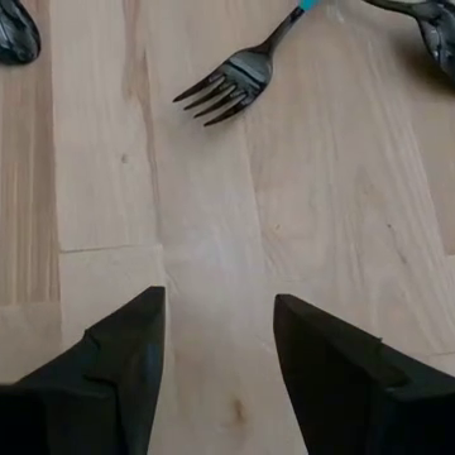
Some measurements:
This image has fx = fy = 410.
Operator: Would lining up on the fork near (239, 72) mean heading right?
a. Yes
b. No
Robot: a.
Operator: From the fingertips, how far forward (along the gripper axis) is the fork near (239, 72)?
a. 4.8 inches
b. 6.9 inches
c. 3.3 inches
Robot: a.
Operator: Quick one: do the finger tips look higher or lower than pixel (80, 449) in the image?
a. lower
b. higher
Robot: b.
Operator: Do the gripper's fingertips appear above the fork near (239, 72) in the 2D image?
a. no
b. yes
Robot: a.
